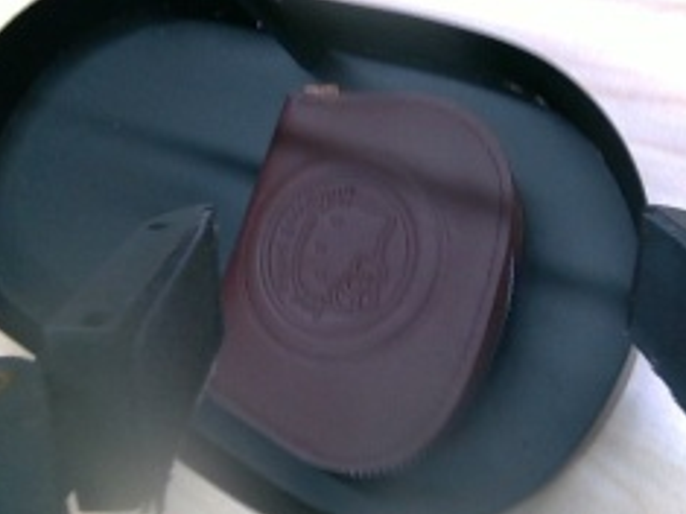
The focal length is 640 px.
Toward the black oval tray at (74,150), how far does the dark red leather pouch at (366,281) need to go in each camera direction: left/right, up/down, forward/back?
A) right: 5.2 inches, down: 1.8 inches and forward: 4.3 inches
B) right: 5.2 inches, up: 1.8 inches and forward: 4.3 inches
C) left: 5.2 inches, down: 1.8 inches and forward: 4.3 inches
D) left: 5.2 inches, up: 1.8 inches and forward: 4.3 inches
D) left: 5.2 inches, up: 1.8 inches and forward: 4.3 inches
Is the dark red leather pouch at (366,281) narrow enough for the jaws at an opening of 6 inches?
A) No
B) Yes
B) Yes
